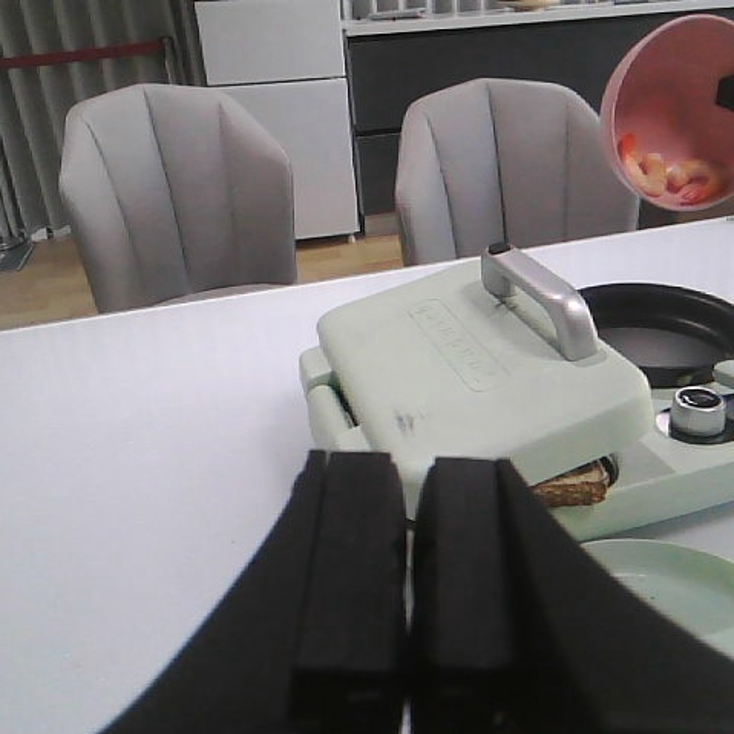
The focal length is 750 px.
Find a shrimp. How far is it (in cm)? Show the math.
Position in the image: (645, 169)
Edges: (619, 142), (666, 189)
Size in pixels = √((666 - 619)² + (189 - 142)²) = 66 px
Actual size ≈ 4.9 cm
Depth = focal length × actual size / size in pixels = 750 × 4.9 / 66 = 55.7 cm
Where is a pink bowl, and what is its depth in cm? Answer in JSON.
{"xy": [658, 98], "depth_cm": 56.6}
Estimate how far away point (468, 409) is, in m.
0.45
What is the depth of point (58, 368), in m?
0.77
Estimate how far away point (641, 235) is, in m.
1.06
